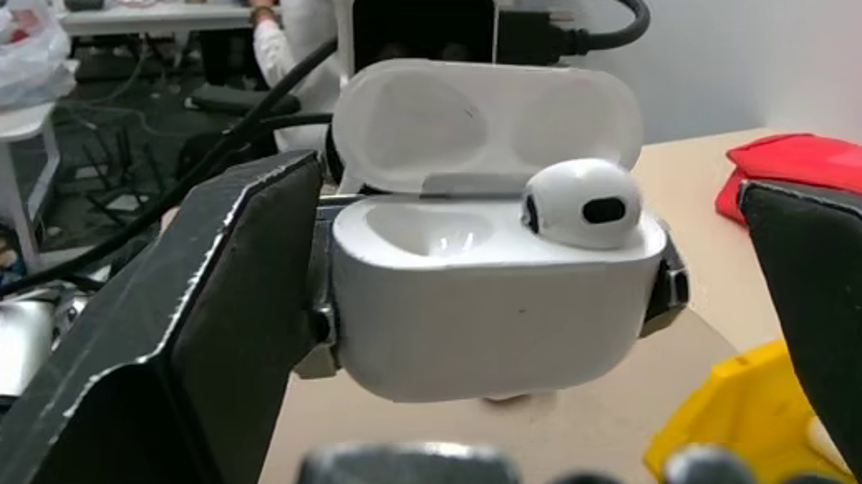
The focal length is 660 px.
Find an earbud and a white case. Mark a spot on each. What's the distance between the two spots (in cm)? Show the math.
Earbud: at (582, 201), depth ≈ 10.0 cm
White case: at (460, 307), depth ≈ 9.6 cm
Offset across the image ≈ 2.4 cm
Depth offset = 10.0 − 9.6 = 0.4 cm
Distance = √(offset across the image² + depth offset²) = √(2.4² + 0.4²) = 2.4 cm
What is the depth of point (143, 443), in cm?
5.7
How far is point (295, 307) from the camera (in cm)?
8.6
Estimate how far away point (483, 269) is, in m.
0.095
